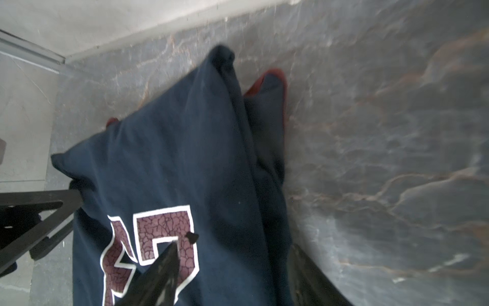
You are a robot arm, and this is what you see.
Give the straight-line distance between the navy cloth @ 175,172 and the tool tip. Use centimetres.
6.6 centimetres
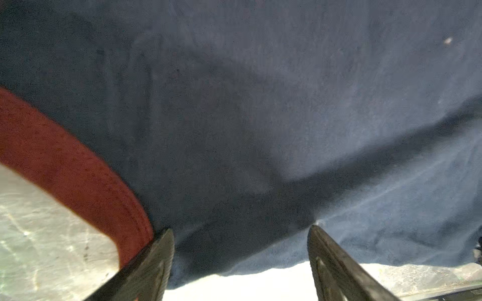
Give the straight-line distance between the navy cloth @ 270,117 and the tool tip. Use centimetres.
6.7 centimetres
